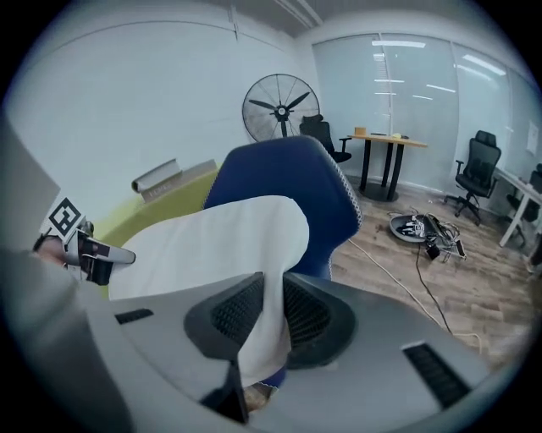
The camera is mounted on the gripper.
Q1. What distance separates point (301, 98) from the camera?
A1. 101 centimeters

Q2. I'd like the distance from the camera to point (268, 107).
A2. 107 centimeters

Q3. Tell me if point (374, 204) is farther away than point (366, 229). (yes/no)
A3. Yes

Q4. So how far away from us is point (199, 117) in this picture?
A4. 81 centimeters

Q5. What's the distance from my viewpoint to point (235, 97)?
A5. 98 centimeters

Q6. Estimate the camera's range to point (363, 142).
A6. 171 centimeters

